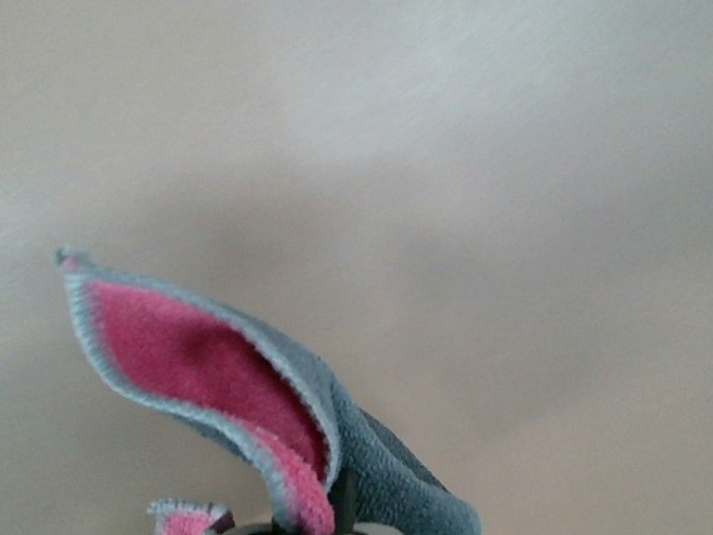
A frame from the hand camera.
Estimate the camera's range to point (346,147). -> 0.306 m.
How far is point (666,440) from where the picture was taken? -> 0.352 m.
Guess how far point (345,300) is from the lens. -> 0.324 m.
Estimate the real-world distance between point (346,147) and point (666,440). -> 0.266 m.
Checking: how far is point (535,5) from my camera right now? -> 0.296 m.
Find the distance between point (340,344) and the camera. -> 0.329 m.
What's the depth of point (144,106) in this frame? -> 0.297 m.
What's the depth of point (83,467) in this frame? -> 0.336 m.
